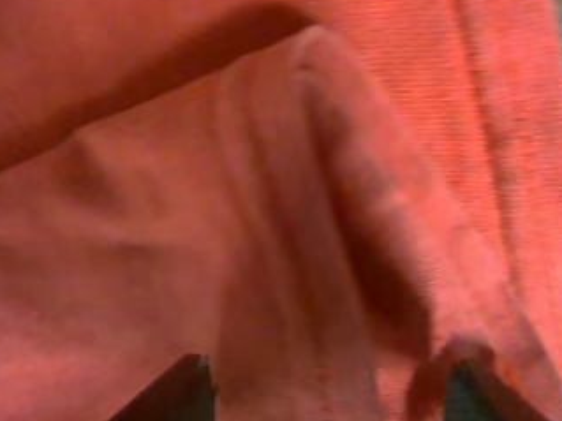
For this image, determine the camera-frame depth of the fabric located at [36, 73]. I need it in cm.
10.9 cm from the camera.
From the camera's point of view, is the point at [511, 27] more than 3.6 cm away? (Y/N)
Y
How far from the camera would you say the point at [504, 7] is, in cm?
Roughly 8.8 cm from the viewpoint.
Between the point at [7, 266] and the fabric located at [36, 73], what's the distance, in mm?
Looks like 41 mm.
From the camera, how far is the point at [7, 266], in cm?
It's roughly 12.2 cm from the lens.
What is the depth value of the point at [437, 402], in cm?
Looks like 11.0 cm.
